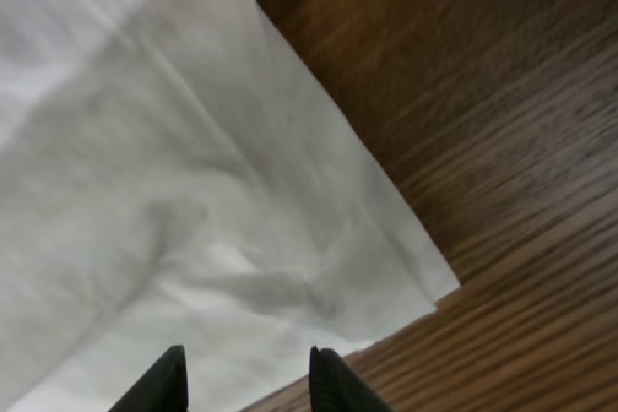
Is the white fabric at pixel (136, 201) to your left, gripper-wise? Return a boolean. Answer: true
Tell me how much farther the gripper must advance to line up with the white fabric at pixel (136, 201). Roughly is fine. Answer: 3 cm
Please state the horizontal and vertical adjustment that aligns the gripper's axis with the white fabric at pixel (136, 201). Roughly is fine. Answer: 3 cm to the left, 3 cm up
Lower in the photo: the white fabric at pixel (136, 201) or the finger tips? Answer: the finger tips
